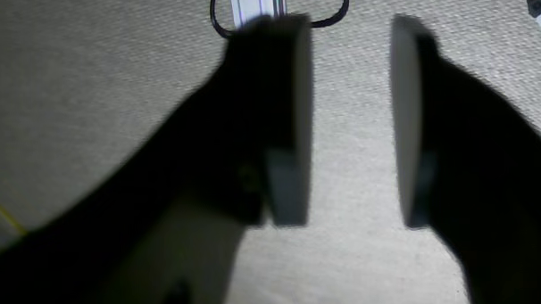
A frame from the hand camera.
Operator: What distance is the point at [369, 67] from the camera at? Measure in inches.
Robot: 30.9
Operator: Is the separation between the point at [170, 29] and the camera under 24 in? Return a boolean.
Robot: false
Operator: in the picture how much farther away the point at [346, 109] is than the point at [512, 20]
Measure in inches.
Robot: 8.1
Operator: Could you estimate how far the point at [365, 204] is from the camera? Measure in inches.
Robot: 40.6
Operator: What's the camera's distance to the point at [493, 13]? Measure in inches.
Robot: 25.9
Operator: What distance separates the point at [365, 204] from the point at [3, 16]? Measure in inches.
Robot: 30.2
